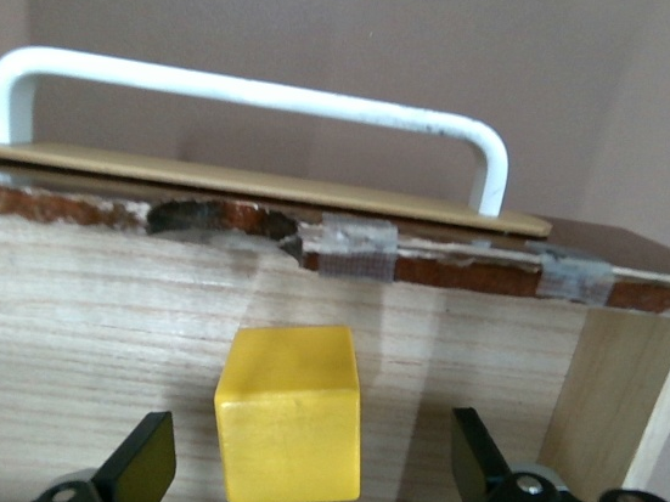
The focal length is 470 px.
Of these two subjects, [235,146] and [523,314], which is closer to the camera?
[523,314]

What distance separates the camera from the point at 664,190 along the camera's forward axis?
0.314m

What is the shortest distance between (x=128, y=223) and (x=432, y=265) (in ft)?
0.256

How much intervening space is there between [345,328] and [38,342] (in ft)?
0.425

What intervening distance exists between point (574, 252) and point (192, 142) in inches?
9.20

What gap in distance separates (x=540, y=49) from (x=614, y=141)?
8.0 centimetres

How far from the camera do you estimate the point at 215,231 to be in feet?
0.452

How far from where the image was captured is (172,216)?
0.127 metres

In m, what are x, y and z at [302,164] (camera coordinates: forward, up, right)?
(0.301, 0.055, -0.021)

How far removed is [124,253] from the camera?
189 mm

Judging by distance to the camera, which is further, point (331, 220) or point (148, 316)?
point (148, 316)

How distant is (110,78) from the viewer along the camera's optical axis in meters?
0.142

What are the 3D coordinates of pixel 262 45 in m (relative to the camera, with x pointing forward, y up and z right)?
(0.276, 0.121, -0.043)

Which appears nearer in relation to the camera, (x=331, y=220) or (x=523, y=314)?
(x=331, y=220)

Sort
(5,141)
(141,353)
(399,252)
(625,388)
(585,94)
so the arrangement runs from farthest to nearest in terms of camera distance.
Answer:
(585,94)
(141,353)
(625,388)
(5,141)
(399,252)

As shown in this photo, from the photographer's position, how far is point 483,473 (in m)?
0.114

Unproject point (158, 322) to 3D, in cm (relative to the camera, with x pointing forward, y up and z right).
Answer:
(19.9, -3.0, -7.4)

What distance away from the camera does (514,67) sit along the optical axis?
11.17 inches

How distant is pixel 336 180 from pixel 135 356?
0.162m

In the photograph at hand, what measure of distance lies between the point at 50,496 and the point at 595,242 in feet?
0.566

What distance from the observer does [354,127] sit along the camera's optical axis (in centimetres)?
29.2

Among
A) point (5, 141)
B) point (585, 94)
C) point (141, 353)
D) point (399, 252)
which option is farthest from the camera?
point (585, 94)

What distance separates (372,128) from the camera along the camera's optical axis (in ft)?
0.961
